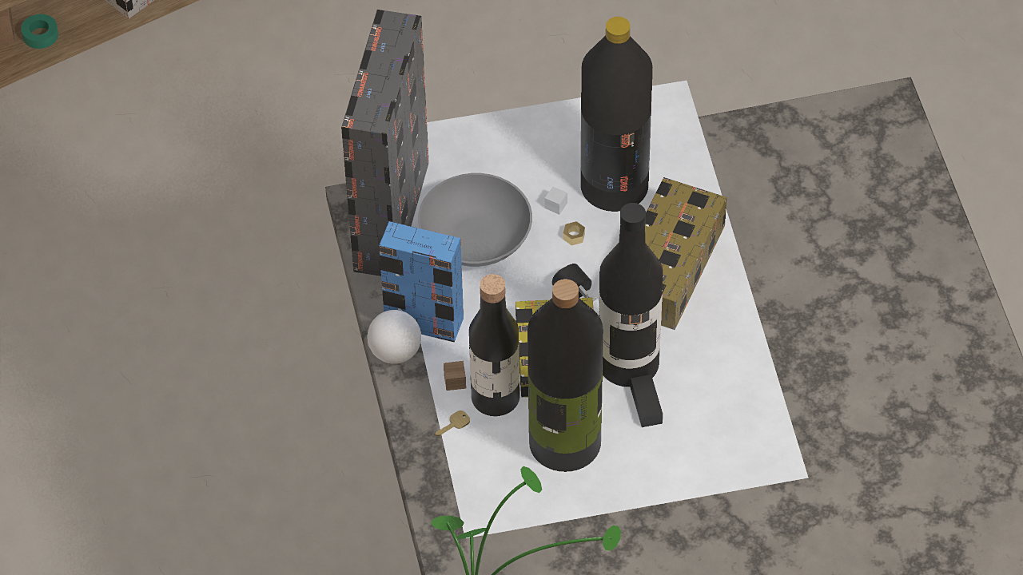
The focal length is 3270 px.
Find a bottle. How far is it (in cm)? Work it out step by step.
Position in the image: (615, 119)
Endpoints: (581, 113), (651, 114)
Size in the image = √((651 − 581)² + (114 − 113)²) = 70 px
True size ≈ 8.7 cm
Depth = focal length × true size / size in the image = 3270 × 8.7 / 70 = 406.4 cm
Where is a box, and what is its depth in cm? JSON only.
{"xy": [682, 239], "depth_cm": 409.1}
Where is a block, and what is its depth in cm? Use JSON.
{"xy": [455, 375], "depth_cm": 401.5}
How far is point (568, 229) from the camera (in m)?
4.17
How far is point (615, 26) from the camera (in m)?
3.97
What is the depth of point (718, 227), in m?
4.14
